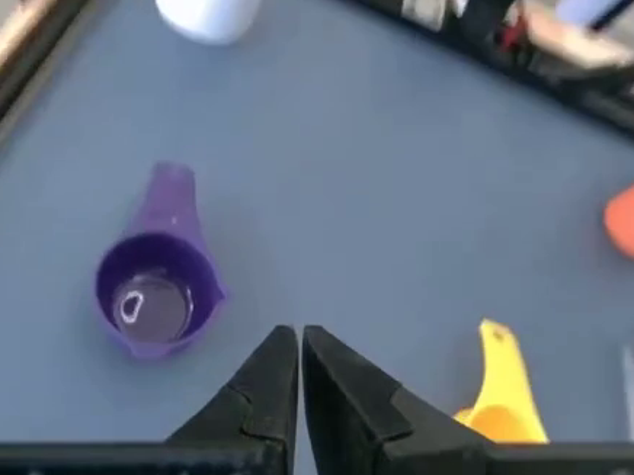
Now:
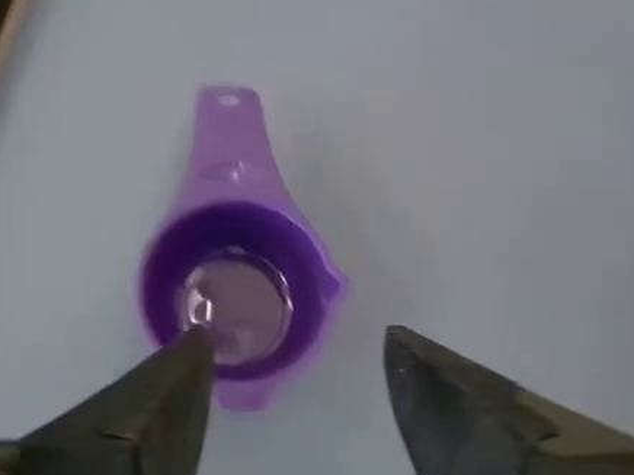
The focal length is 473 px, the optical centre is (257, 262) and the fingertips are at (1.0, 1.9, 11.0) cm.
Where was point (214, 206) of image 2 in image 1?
[155, 236]
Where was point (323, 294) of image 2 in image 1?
[213, 299]
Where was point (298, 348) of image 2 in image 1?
[192, 331]
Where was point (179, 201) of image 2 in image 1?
[132, 229]
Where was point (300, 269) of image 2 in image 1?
[201, 284]
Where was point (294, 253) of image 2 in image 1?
[199, 273]
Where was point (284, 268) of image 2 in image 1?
[190, 284]
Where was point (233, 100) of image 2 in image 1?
[177, 174]
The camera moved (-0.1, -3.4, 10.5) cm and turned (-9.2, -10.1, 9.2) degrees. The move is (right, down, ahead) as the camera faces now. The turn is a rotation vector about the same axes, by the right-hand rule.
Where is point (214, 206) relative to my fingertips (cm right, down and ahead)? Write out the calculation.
Same point in image 1: (155, 236)
Lens distortion: small
Corrected for the turn = (155, 236) rotated by (9.2, 10.1, -9.2) degrees = (230, 170)
Parallax in y = 170 - 206 = -36 px
Pixels from centre = 170 - 262 = -92 px
Depth = (focal length · move down - pixels from centre · move ahead) / parallax = (473 · (-3.4) - (-92) · 10.5) / (-36) = (-1608.2 - (-966)) / (-36) = -642.2 / (-36) = 17.8 cm
Right of the camera = (x - centre x) · depth / focal length = (214 - 257) · 17.8 / 473 = -1.6 cm
Down from the camera = (y - centre y) · depth / focal length = (206 - 262) · 17.8 / 473 = -2.1 cm
From the fingertips = (right, down, depth) - fingertips = (-1.6, -2.1, 17.8) - (1.0, 1.9, 11.0) = (-2.6, -4.0, 6.8) cm
If I closed now, would that point be between the fingertips? no
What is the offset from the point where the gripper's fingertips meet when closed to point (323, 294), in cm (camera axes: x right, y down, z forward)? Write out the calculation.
Same point in image 1: (213, 299)
Lens distortion: small
Corrected for the turn = (213, 299) rotated by (9.2, 10.1, -9.2) degrees = (297, 223)
Parallax in y = 223 - 294 = -71 px
Pixels from centre = 223 - 262 = -39 px
Depth = (focal length · move down - pixels from centre · move ahead) / parallax = (473 · (-3.4) - (-39) · 10.5) / (-71) = (-1608.2 - (-409.5)) / (-71) = -1198.7 / (-71) = 16.9 cm
Right of the camera = (x - centre x) · depth / focal length = (323 - 257) · 16.9 / 473 = 2.4 cm
Down from the camera = (y - centre y) · depth / focal length = (294 - 262) · 16.9 / 473 = 1.1 cm
From the fingertips = (right, down, depth) - fingertips = (2.4, 1.1, 16.9) - (1.0, 1.9, 11.0) = (1.4, -0.8, 5.9) cm
If I closed now, would that point be between the fingertips? no
